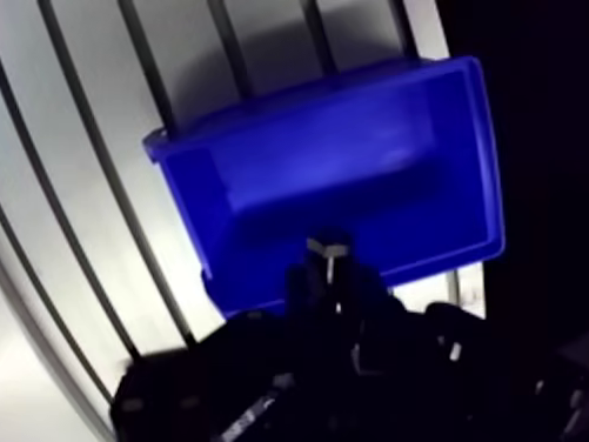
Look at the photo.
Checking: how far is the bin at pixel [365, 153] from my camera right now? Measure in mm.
About 271mm from the camera.

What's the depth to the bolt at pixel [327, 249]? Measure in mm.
About 166mm from the camera.

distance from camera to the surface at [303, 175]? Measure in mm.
Looks like 275mm.

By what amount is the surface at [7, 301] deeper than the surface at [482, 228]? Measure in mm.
About 70mm.

